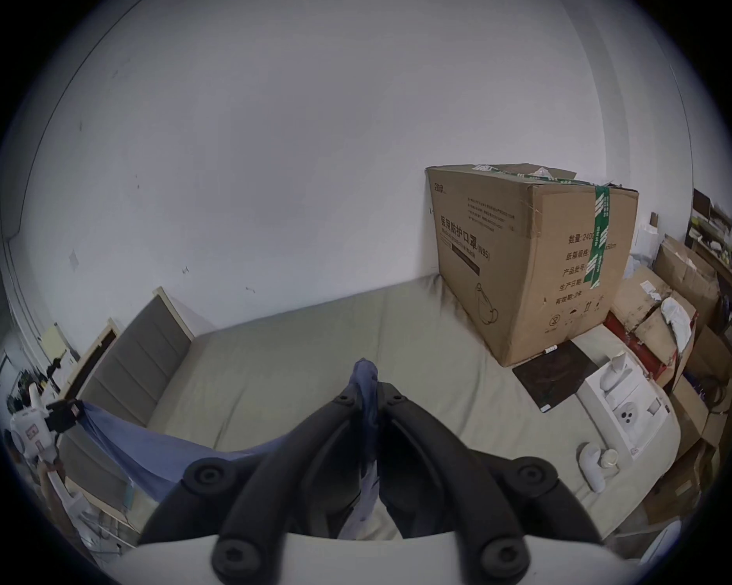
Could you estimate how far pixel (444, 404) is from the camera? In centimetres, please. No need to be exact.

around 50 cm

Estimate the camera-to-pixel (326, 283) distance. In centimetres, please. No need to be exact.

around 104 cm

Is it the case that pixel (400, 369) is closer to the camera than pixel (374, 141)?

yes

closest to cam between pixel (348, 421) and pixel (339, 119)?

pixel (348, 421)

